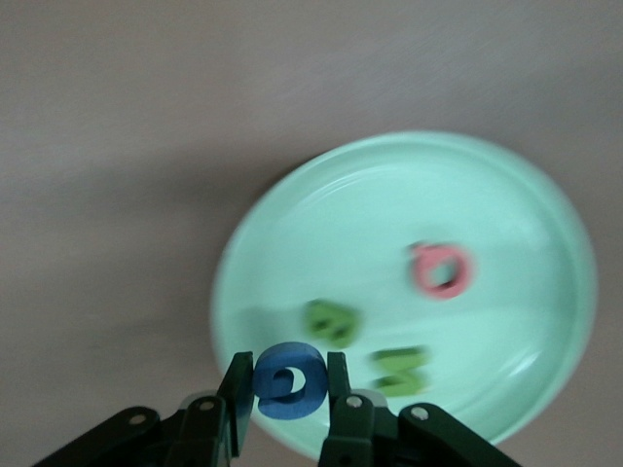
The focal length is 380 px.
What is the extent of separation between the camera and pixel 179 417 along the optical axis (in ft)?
0.384

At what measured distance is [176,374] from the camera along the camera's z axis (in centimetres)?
23.9

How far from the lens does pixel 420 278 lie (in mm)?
217

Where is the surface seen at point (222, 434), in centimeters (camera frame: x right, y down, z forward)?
(-2.5, 5.5, 10.3)

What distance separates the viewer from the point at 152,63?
0.191 m

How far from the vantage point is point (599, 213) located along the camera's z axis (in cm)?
20.9

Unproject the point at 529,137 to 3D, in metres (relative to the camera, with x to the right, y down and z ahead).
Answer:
(0.115, -0.052, 0.199)

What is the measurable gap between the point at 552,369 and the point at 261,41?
23.6cm

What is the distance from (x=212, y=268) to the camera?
22.0 cm

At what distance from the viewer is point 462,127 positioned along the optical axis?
0.198 meters

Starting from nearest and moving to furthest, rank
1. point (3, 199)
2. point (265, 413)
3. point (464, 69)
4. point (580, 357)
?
point (265, 413) → point (464, 69) → point (3, 199) → point (580, 357)

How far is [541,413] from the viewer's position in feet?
0.801

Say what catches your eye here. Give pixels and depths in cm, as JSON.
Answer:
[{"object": "pale green plate", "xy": [321, 224], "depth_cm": 20.9}]

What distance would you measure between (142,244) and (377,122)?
5.84 inches

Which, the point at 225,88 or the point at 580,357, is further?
the point at 580,357

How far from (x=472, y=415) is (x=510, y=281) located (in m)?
0.086

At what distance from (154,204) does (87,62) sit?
0.258 ft

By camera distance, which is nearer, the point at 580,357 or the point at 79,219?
the point at 79,219
